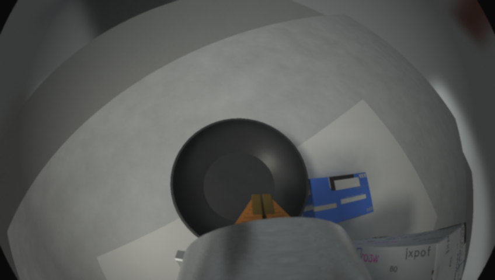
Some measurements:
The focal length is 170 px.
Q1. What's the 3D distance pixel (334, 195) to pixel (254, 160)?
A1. approximately 9.9 centimetres

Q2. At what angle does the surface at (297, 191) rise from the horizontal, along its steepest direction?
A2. approximately 54 deg

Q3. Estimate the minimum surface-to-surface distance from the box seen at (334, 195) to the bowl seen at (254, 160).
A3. approximately 0.8 centimetres

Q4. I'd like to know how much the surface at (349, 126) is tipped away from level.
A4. approximately 0 deg

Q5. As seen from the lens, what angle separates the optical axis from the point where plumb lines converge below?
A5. approximately 28 deg

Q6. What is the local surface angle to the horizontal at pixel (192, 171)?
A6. approximately 40 deg

